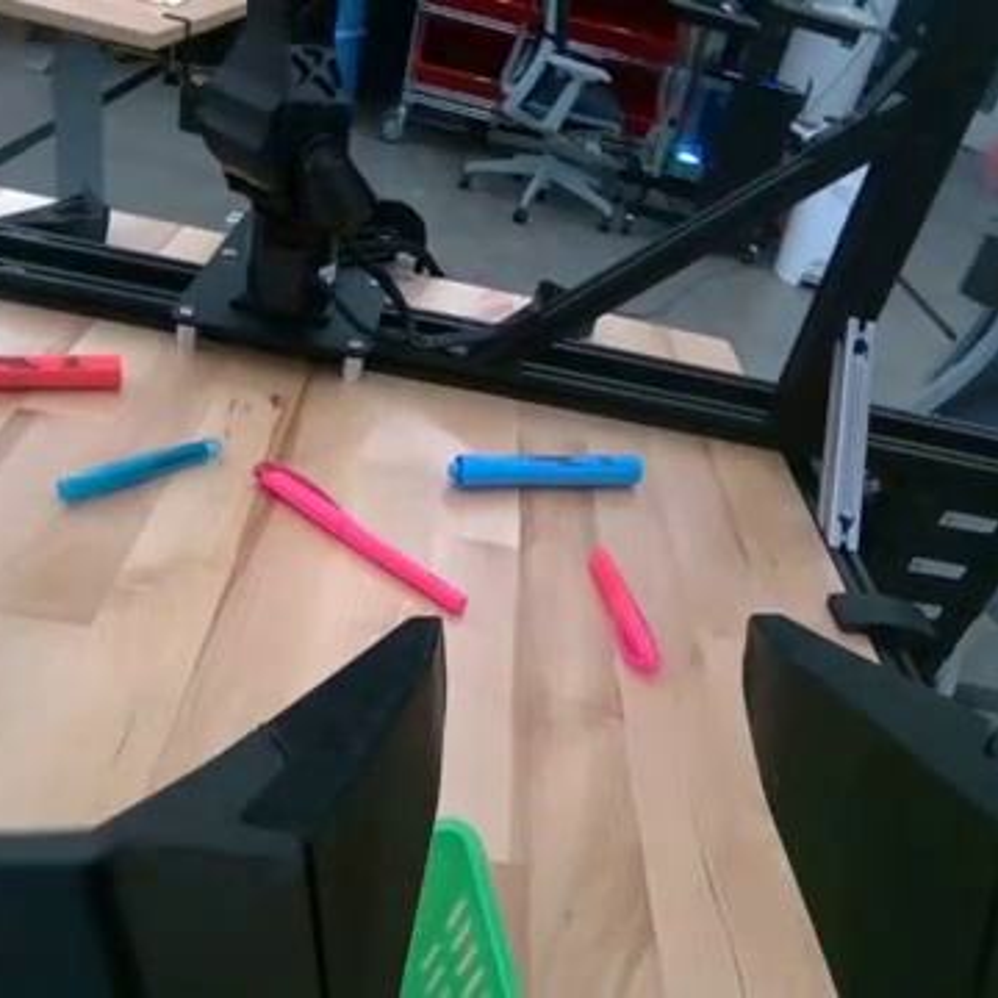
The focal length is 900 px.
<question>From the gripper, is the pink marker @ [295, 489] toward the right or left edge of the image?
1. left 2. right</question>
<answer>1</answer>
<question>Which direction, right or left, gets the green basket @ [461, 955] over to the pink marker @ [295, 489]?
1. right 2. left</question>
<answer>2</answer>
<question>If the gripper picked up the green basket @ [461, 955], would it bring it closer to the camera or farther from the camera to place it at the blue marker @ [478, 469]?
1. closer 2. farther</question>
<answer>2</answer>
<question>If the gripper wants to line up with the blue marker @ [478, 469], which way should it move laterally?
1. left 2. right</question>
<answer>1</answer>
